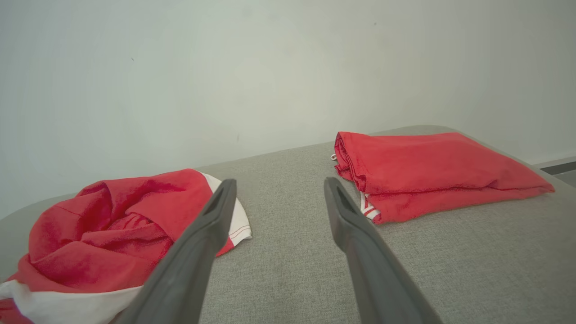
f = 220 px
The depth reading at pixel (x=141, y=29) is forty-nine centimetres.
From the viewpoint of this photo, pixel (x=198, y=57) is fifty-two centimetres away.
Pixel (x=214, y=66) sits fifty-three centimetres from the camera.
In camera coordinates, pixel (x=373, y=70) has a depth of fifty-four centimetres.
